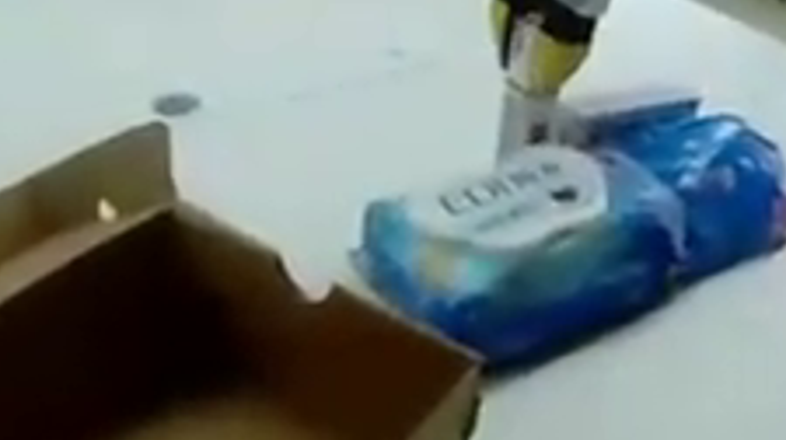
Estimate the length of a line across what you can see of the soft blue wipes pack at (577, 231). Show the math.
Physical span ≈ 10.3 cm
Edge pixels: (546, 146), (613, 326)
Apparent span = √((613 - 546)² + (326 - 146)²) = 192 px
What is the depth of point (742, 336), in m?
0.375
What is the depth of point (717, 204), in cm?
40.5
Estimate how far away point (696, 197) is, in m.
0.399
